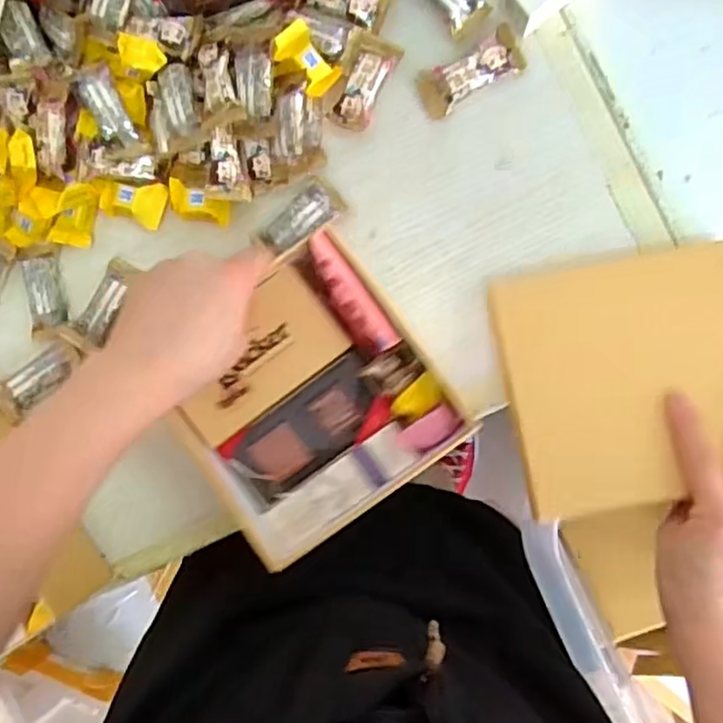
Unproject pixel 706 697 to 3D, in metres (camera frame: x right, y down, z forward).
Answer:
(0.196, 0.191, 0.379)

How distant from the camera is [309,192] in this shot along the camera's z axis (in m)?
0.507

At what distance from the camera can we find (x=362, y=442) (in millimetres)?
464

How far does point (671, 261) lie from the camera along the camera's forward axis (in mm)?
485

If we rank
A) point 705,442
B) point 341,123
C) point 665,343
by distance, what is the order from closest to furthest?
point 705,442
point 665,343
point 341,123

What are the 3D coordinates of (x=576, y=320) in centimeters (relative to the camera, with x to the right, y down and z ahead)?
(15.5, -2.9, 48.3)

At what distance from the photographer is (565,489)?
436 mm

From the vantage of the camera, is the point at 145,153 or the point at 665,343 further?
the point at 145,153

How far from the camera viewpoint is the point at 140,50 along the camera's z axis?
1.576 ft

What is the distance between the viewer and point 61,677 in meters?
1.324

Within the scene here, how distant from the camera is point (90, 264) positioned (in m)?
0.531

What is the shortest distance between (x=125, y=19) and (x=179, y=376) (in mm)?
294

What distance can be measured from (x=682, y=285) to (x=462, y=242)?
0.159 meters

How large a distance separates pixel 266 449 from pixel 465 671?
200 millimetres

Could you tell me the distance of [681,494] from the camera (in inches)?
16.52

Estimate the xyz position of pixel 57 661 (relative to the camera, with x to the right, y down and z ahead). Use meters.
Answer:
(-0.607, 0.600, 1.336)

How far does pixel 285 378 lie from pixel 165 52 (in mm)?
255

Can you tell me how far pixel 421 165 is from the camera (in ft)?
1.660

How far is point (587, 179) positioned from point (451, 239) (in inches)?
4.33

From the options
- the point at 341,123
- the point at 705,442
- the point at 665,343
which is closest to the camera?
the point at 705,442

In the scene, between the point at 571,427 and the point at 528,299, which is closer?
the point at 571,427

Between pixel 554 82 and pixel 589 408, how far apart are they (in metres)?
0.243
